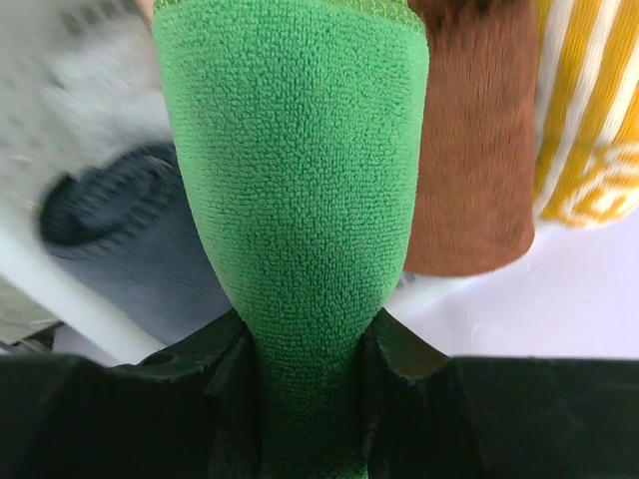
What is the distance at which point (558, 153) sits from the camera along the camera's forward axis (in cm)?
21.7

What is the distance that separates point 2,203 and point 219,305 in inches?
3.47

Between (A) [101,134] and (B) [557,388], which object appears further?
(A) [101,134]

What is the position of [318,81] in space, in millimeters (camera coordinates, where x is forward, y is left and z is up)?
(75, 2, 30)

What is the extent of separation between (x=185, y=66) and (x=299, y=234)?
1.59 inches

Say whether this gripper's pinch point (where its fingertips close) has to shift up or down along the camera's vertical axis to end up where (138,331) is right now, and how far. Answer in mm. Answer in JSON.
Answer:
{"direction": "down", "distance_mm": 28}

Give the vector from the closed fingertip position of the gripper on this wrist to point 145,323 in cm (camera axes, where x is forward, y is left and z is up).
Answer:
(3.2, 7.9, -2.2)

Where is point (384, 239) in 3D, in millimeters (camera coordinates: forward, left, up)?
(93, -13, 0)

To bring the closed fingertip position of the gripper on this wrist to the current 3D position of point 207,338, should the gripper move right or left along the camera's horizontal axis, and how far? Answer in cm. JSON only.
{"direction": "left", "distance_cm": 2.1}

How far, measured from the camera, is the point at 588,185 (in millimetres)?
220

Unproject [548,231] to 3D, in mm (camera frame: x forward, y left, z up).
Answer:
(298, -169, 5)

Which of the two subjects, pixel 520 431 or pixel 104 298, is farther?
pixel 104 298

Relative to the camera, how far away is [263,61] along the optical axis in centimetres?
7.3

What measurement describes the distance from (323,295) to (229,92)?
0.047 m

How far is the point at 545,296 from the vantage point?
0.267m

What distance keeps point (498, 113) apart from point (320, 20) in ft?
0.394

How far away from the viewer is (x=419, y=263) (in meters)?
0.241

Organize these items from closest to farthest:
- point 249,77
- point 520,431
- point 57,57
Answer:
1. point 520,431
2. point 249,77
3. point 57,57

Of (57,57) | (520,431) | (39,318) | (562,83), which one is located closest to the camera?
(520,431)

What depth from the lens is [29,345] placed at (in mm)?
295

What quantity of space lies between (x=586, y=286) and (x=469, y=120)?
0.567ft

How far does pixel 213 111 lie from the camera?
7.8 centimetres

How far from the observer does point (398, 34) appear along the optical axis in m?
0.081

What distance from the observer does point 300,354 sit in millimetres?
87

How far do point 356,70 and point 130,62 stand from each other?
0.125 metres

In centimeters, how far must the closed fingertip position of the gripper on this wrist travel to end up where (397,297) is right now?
14.8

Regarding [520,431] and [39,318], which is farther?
[39,318]
